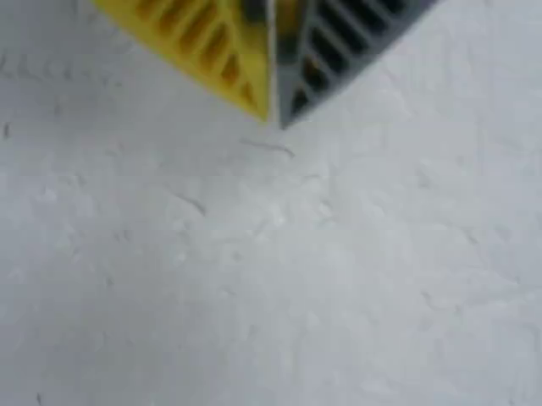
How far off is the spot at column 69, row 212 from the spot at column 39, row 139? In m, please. About 0.030 m
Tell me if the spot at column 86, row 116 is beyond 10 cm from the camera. Yes
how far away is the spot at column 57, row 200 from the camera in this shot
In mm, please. About 149 mm
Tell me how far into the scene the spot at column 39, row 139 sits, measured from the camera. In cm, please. About 14.7 cm
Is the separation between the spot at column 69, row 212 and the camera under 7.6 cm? No
